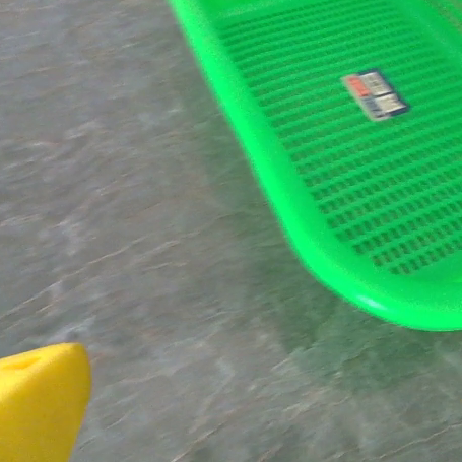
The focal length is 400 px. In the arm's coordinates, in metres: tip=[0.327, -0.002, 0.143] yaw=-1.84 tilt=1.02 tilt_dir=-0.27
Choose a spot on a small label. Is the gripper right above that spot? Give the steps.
Small label: pixel (374, 93)
Spot straight below the gripper: (290, 418)
Error right in the picture ≈ 0.068 m
Error up in the picture ≈ 0.229 m
Picture right, in the arm's axes = (cos(yaw), sin(yaw)) = (cos(-1.84), sin(-1.84)) = (-0.266, -0.964)
Picture up, in the arm's axes = (-sin(yaw), cos(yaw)) = (0.964, -0.266)
Move = error right × picture right + error up × picture up = 0.068 × (-0.266, -0.964) + 0.229 × (0.964, -0.266) = (0.203, -0.126) m
Target = tip + move = (0.327, -0.002) + (0.203, -0.126) = (0.530, -0.128) m
Length of the move = √(0.203² + (-0.126)²) = 0.239 m
Lined up (within 0.02 m)? 0.239 ≥ 0.02, so no
